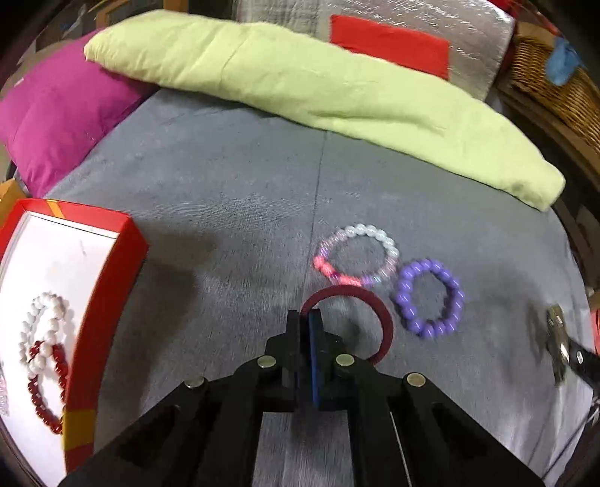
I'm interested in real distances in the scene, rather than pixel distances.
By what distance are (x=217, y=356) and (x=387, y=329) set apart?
9.0cm

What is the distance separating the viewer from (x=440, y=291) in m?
0.14

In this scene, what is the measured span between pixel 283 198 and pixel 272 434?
154 mm

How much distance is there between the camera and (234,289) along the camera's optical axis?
0.13 metres

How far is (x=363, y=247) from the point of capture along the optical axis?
151 millimetres

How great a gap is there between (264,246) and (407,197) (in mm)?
138

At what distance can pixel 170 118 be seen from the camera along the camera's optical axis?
230 mm

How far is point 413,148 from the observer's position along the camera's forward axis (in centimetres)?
23.9

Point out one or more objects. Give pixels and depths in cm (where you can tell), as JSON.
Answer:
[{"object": "magenta cushion", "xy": [63, 112]}, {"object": "white bead bracelet", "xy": [41, 326]}, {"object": "dark red bead bracelet", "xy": [49, 386]}, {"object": "grey bed cover", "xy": [225, 180], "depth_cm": 17.5}, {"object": "red box", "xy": [109, 284], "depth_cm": 8.9}, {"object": "green pillow", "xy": [300, 90], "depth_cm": 20.4}]

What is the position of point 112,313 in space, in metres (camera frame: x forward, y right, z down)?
(0.093, -0.104, 0.031)

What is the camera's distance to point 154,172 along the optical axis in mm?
173

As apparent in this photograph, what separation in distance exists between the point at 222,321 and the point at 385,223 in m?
0.13

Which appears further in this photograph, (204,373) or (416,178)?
(416,178)

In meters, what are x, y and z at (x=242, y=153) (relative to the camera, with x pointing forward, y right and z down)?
(0.198, -0.054, -0.099)

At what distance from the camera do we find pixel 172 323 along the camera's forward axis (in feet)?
0.36

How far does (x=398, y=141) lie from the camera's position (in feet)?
0.78

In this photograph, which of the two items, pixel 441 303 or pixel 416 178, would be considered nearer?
pixel 441 303

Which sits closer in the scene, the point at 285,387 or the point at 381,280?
the point at 285,387
